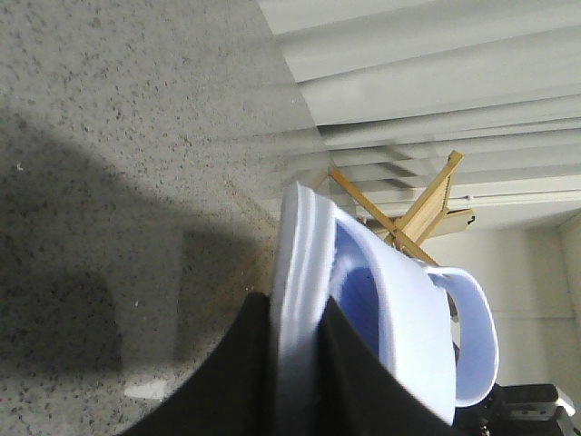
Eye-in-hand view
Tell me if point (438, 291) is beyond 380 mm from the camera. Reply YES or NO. NO
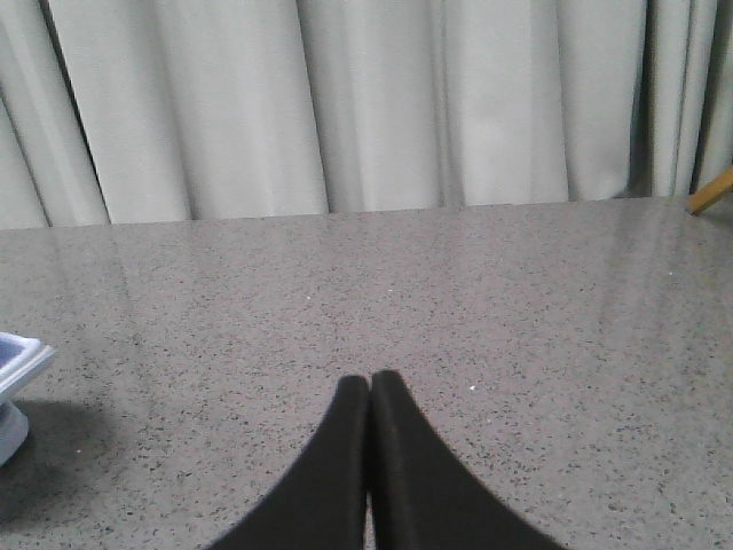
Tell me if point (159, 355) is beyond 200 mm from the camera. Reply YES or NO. YES
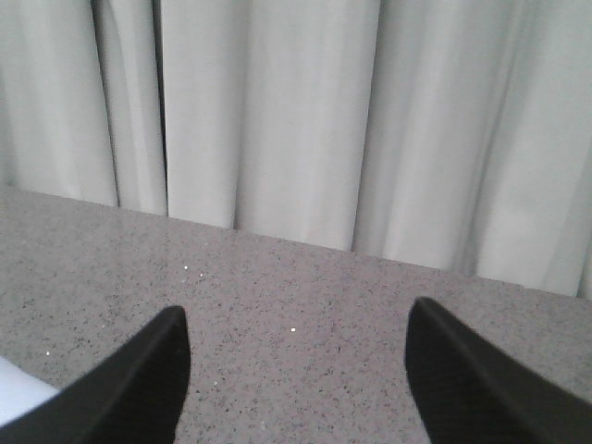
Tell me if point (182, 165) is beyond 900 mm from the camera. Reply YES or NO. NO
